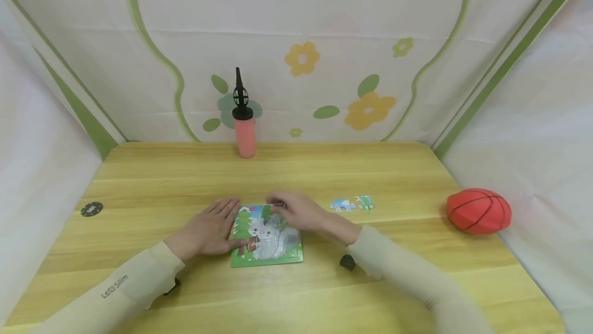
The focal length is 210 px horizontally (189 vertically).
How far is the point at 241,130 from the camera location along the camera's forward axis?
56.0 centimetres

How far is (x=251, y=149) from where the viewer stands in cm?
60.8

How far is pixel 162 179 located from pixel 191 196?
8.7 cm

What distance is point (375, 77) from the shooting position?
0.566 meters

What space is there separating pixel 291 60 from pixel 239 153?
305 millimetres

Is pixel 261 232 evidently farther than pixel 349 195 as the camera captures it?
No

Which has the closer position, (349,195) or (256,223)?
(256,223)

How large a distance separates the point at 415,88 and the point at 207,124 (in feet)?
1.989

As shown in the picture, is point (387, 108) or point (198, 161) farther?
point (387, 108)

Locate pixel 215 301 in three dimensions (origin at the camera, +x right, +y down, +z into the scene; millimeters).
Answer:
(-149, 271, 394)

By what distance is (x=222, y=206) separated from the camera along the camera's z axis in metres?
0.493

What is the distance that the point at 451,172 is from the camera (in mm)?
693

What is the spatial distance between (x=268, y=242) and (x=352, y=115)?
46.5 centimetres

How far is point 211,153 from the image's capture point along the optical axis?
630 millimetres

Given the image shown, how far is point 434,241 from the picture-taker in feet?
1.720

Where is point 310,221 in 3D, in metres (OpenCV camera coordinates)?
(0.025, 0.110, 0.393)

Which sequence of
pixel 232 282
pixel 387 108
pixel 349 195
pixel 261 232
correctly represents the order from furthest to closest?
1. pixel 387 108
2. pixel 349 195
3. pixel 261 232
4. pixel 232 282

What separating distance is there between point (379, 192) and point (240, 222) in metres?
0.381

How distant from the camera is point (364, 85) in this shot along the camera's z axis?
0.582m

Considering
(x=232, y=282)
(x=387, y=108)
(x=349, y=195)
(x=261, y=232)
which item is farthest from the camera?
(x=387, y=108)

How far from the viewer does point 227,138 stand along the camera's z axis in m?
0.674

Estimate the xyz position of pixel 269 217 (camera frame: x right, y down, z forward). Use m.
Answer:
(-0.060, 0.123, 0.477)

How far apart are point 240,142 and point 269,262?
339 mm
